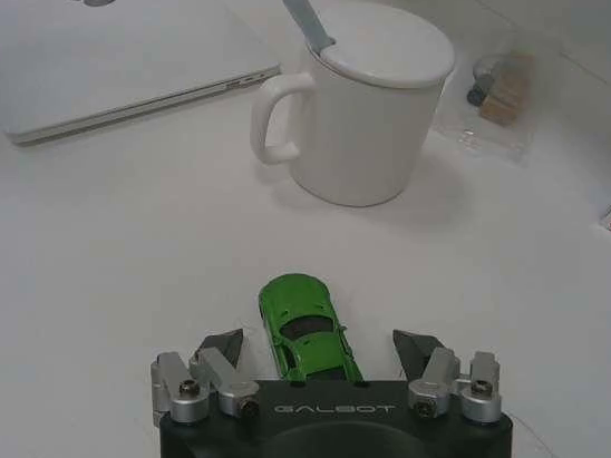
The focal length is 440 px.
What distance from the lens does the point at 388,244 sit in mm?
278

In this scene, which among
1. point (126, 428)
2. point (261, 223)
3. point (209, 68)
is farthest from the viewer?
point (209, 68)

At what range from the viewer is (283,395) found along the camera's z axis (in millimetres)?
133

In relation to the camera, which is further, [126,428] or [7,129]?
[7,129]

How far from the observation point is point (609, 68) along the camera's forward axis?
441 millimetres

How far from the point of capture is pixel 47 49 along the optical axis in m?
0.341

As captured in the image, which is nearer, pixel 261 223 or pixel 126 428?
pixel 126 428

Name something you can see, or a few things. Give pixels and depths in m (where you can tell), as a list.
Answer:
- closed silver laptop (103, 49): 0.350 m
- pale blue spoon handle (304, 11): 0.217 m
- white mug (362, 115): 0.240 m
- green toy car (304, 327): 0.214 m
- small clear packet (494, 90)

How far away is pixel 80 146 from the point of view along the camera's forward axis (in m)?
0.295

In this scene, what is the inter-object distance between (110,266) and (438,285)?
19.1 cm

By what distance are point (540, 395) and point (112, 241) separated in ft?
0.824

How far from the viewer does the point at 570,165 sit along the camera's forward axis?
0.355 metres

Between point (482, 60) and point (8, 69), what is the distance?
0.398m

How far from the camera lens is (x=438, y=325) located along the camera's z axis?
246 millimetres

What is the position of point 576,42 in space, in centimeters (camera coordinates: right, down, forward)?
(28.0, -19.2, 45.7)

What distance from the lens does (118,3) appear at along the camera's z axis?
394mm

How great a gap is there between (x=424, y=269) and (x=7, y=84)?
31.9 cm

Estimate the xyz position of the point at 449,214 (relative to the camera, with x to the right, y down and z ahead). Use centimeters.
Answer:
(9.9, -1.0, 30.2)
